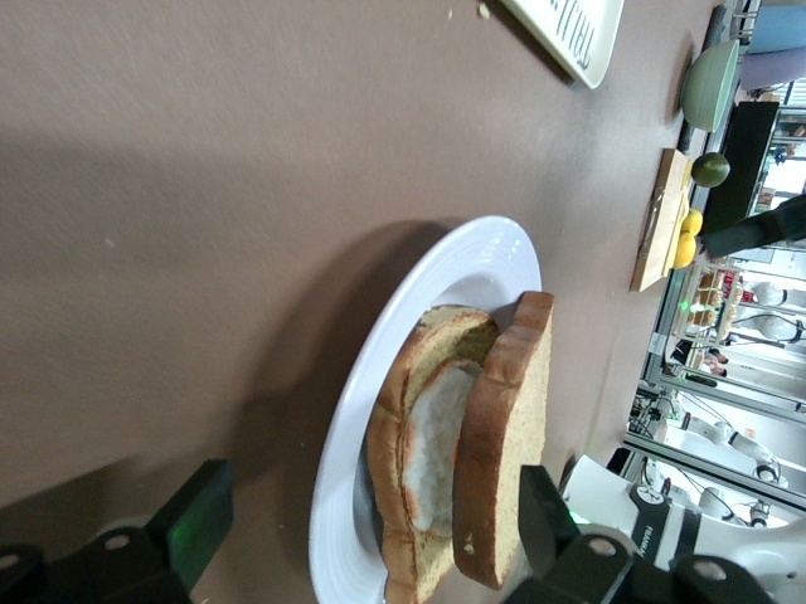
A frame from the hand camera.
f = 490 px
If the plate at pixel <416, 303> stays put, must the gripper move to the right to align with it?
Yes
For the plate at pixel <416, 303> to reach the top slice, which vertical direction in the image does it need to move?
Down
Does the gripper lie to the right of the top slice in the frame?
No
